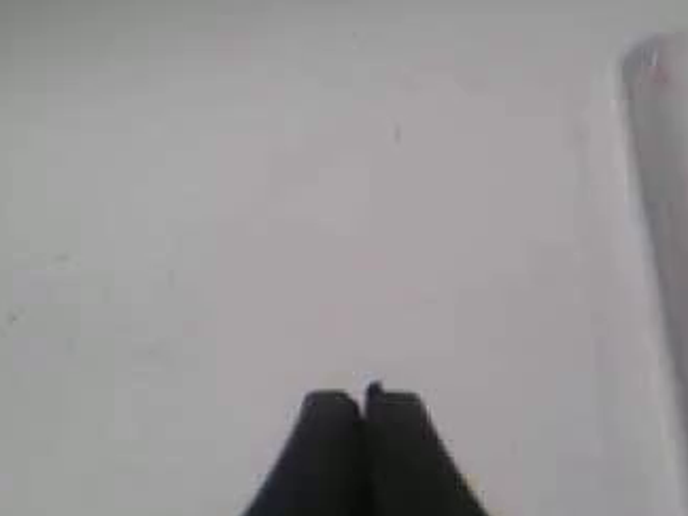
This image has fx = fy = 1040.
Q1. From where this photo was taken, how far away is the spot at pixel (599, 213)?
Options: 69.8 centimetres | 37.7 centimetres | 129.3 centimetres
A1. 37.7 centimetres

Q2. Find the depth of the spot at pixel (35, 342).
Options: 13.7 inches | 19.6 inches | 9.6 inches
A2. 13.7 inches

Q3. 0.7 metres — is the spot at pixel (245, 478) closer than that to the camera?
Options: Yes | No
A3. Yes

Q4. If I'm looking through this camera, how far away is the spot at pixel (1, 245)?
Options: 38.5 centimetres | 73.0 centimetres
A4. 38.5 centimetres

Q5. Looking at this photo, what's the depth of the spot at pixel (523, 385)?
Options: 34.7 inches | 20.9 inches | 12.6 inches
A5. 12.6 inches

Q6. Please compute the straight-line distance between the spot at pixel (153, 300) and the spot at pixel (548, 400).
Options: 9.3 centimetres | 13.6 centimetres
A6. 13.6 centimetres

